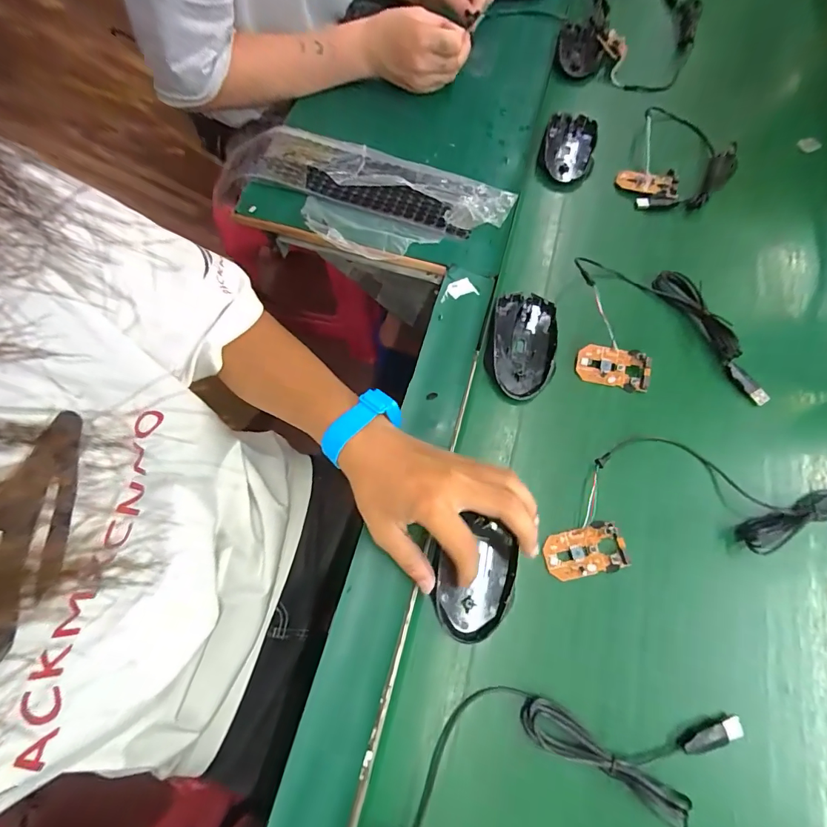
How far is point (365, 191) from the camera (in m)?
0.457
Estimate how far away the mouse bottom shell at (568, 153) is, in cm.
51.4
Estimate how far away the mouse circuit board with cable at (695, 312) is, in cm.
41.9
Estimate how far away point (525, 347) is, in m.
0.403
